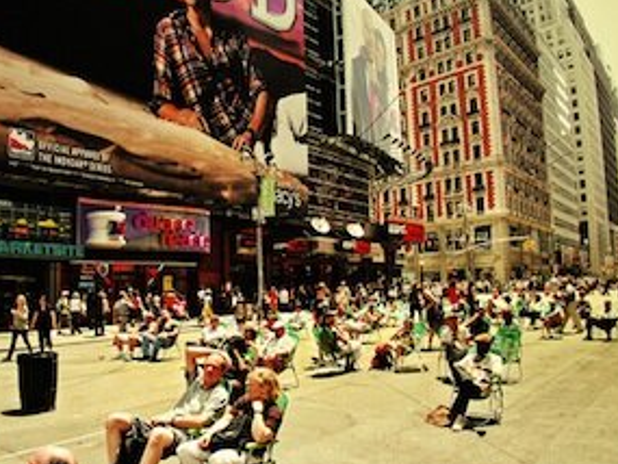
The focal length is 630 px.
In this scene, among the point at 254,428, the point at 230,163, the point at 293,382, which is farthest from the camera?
the point at 230,163

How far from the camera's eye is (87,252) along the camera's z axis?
3253 cm

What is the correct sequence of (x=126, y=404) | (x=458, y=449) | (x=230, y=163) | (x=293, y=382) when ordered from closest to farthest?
(x=458, y=449) → (x=126, y=404) → (x=293, y=382) → (x=230, y=163)

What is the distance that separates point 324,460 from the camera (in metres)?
7.31

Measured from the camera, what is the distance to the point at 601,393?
12.1 meters

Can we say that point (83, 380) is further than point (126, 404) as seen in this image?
Yes

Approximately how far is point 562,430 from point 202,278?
32794mm

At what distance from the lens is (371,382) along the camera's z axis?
13.2 m

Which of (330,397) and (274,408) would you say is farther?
(330,397)

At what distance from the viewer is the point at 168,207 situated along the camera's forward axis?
1447 inches

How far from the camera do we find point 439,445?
26.6ft

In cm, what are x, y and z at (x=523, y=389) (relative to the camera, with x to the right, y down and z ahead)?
(384, 295, 1251)

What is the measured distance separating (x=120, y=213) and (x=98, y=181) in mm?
2775

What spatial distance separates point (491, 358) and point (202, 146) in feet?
102

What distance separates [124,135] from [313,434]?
27659 mm

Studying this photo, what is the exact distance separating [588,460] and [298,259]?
4375cm

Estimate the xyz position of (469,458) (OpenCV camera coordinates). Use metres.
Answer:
(1.74, 2.60, 7.55)

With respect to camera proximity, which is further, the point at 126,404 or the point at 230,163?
the point at 230,163

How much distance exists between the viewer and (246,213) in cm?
4090

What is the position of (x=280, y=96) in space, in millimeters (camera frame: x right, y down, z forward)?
(-2507, -9794, 46608)

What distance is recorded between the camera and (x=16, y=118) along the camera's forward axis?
91.1ft

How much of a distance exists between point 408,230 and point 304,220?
74.2 ft

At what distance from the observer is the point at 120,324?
24.4 m
